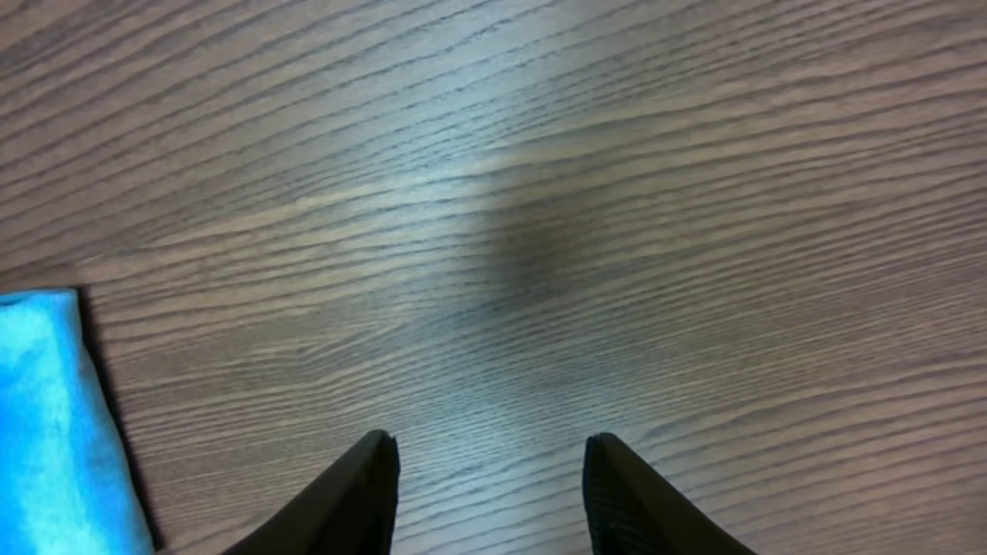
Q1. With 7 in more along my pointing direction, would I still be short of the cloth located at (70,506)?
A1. No

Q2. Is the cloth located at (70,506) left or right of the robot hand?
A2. Left

